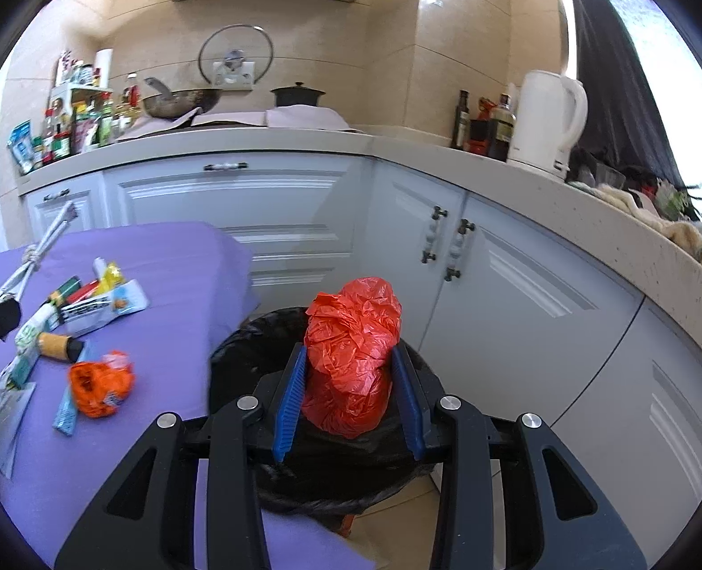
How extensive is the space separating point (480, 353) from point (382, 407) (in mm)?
388

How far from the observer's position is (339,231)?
2.727ft

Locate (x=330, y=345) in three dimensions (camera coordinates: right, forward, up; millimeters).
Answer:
(-8, 113, -25)

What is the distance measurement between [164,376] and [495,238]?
0.453 metres

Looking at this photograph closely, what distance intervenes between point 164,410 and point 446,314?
491mm

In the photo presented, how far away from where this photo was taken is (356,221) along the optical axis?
2.716ft

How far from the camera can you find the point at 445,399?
0.078 metres

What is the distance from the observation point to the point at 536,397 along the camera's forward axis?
309 mm

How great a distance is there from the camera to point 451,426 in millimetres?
69

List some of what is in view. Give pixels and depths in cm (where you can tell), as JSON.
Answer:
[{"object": "white kettle", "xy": [546, 120], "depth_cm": 39.0}, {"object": "black-lined trash bin", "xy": [261, 334], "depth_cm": 35.3}, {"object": "crumpled red plastic bag", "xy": [352, 352], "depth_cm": 11.0}, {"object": "orange crumpled bag", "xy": [100, 388]}]

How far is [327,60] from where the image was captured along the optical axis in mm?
934

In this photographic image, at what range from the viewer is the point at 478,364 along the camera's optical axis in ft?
1.418

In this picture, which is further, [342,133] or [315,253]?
[315,253]

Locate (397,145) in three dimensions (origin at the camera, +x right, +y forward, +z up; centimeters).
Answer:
(11.0, 58.3, 32.8)

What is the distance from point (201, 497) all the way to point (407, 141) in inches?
25.69

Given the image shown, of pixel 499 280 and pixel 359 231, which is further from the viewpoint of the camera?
pixel 359 231

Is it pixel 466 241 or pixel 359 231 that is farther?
pixel 359 231

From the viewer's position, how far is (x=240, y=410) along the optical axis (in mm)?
71
